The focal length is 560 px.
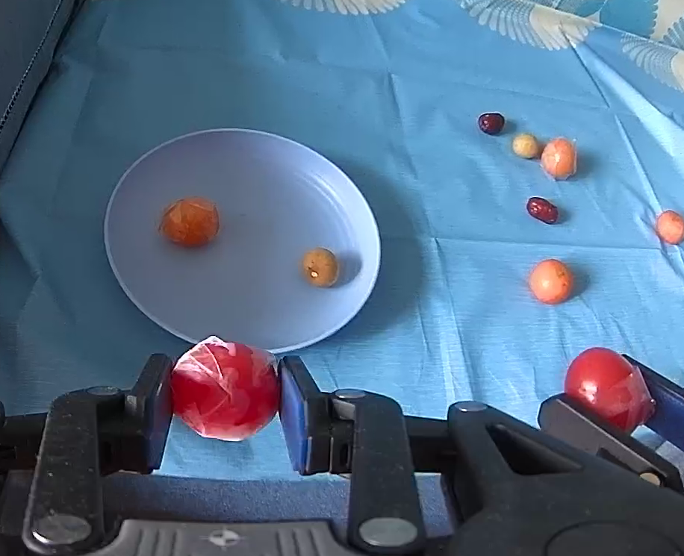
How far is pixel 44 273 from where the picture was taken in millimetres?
337

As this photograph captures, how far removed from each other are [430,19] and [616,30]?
1.078ft

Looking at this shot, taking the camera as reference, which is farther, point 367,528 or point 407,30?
point 407,30

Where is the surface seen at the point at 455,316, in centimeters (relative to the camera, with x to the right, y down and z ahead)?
(8.9, 3.0, 42.5)

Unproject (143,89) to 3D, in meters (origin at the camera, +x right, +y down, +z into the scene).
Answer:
(-0.180, -0.175, 0.471)

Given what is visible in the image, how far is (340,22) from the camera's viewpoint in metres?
0.601

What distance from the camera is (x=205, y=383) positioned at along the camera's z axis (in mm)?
129

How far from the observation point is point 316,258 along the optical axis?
0.390m

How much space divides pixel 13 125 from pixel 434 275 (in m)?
0.365

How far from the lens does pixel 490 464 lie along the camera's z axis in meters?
0.082

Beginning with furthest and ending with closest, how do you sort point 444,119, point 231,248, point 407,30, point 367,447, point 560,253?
1. point 407,30
2. point 444,119
3. point 560,253
4. point 231,248
5. point 367,447

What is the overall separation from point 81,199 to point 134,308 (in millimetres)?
107

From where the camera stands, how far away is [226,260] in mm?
389

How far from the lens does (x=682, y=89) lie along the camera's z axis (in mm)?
752

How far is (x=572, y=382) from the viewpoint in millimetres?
168

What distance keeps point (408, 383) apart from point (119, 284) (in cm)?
21.0

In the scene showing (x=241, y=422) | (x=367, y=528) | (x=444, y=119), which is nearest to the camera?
(x=367, y=528)

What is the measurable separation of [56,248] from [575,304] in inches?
16.67

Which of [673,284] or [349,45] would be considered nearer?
[673,284]

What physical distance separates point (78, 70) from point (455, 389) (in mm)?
440

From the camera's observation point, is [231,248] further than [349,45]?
No

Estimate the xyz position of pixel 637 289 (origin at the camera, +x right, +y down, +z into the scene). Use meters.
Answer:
(0.294, 0.016, 0.494)

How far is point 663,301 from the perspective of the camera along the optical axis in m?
0.493
